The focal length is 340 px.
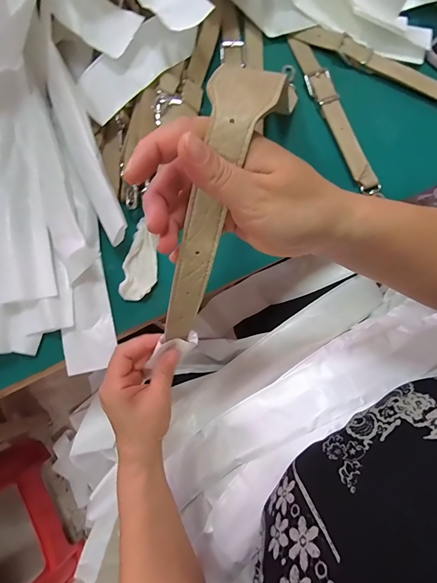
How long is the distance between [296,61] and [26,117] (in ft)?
1.174

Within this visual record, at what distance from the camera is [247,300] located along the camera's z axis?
56.4 centimetres

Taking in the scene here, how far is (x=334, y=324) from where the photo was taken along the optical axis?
0.473m

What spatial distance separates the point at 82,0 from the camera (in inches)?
15.50

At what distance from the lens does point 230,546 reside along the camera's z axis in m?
0.338

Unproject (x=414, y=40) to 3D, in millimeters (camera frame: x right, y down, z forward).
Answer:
(267, -342, 459)

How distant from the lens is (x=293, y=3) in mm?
453

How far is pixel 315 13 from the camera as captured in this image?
1.525ft

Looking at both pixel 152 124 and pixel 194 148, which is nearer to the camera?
pixel 194 148

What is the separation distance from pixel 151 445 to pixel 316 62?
0.522m

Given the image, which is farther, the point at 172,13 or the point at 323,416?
the point at 172,13

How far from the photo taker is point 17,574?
1.044 metres

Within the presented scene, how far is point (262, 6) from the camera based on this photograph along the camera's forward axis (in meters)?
0.448

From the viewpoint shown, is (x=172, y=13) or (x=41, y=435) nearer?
(x=172, y=13)

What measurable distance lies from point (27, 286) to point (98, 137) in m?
0.204

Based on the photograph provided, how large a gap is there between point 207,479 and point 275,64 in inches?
21.03

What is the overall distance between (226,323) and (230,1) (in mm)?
471

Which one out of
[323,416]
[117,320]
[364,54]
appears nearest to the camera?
[323,416]

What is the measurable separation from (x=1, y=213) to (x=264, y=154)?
30.4 cm

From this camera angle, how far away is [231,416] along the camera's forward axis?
372mm

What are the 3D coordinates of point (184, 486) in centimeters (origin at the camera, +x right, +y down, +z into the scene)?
(-3.9, 22.2, 38.3)

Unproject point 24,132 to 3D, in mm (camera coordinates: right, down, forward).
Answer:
(-219, -179, 380)

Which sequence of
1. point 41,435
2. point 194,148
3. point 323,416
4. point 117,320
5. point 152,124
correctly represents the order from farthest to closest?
point 41,435, point 152,124, point 117,320, point 323,416, point 194,148
